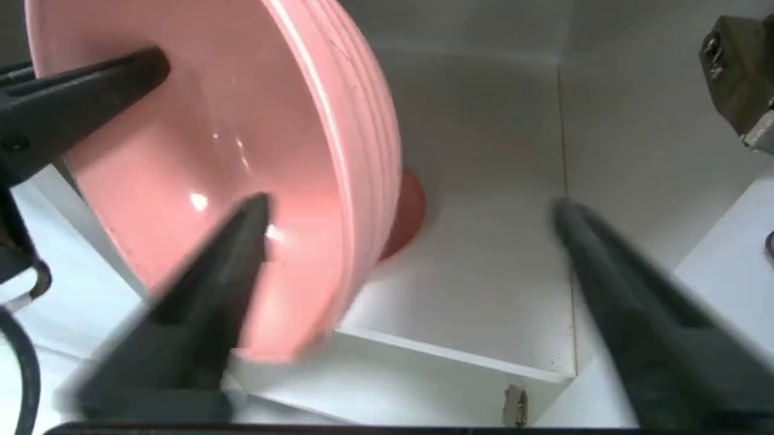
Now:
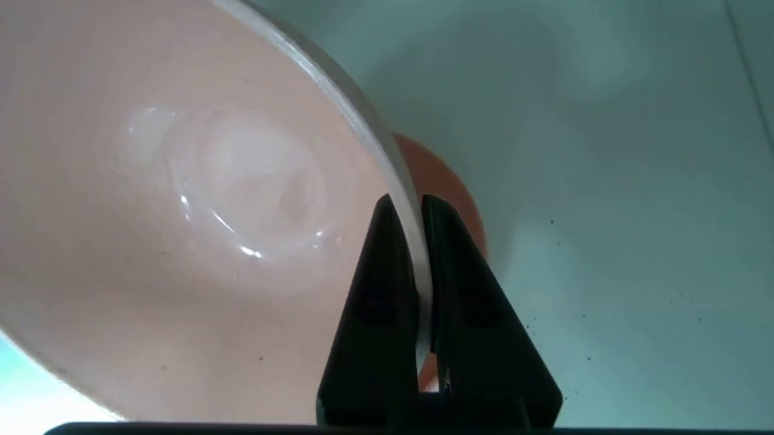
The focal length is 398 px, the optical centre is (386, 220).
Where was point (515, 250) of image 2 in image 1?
[442, 219]
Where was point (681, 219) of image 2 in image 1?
[522, 209]
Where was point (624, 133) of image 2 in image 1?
[502, 170]
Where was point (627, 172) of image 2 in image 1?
[500, 188]
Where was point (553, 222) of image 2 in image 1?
[461, 208]
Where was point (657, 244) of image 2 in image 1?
[509, 219]
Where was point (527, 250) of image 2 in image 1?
[447, 219]
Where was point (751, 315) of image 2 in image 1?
[543, 247]
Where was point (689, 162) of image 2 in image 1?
[531, 184]
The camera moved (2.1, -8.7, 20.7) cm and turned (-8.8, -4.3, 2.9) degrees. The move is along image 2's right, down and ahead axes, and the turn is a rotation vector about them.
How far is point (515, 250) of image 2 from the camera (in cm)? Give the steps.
Same point in image 1: (442, 219)
Lens distortion: small
Without the rotation = (442, 219) rotated by (8.8, 4.3, -2.9) degrees = (472, 153)
Parallax in y = 153 - 250 = -97 px
Pixels from centre = 153 - 220 = -67 px
Depth = (focal length × move down - pixels from centre × move ahead) / parallax = (398 × (-8.7) - (-67) × 20.7) / (-97) = (-3462.6 - (-1386.9)) / (-97) = -2075.7 / (-97) = 21.4 cm
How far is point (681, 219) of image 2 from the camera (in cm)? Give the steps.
Same point in image 1: (522, 209)
Lens distortion: small
Without the rotation = (522, 209) rotated by (8.8, 4.3, -2.9) degrees = (557, 138)
Parallax in x = 557 - 681 = -124 px
Pixels from centre = 557 - 386 = 171 px
Depth = (focal length × move right - pixels from centre × move ahead) / parallax = (398 × 2.1 - 171 × 20.7) / (-124) = (835.8 - 3539.7) / (-124) = -2703.9 / (-124) = 21.8 cm
